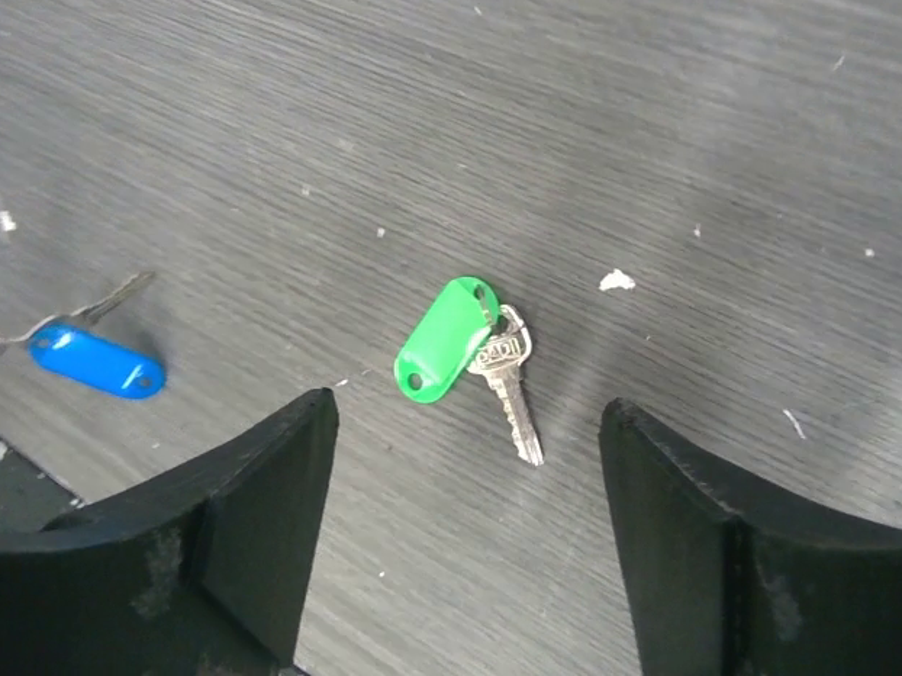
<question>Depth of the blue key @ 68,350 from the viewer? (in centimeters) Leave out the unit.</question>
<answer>23.3</answer>
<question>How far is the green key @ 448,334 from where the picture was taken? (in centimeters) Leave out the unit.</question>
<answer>20.8</answer>
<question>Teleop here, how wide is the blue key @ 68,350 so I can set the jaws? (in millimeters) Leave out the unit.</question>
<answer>18</answer>
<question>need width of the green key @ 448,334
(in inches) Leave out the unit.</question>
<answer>0.9</answer>
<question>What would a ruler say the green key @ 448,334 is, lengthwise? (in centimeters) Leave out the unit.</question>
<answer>4.7</answer>
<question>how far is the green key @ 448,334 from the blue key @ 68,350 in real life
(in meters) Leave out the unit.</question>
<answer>0.146</answer>
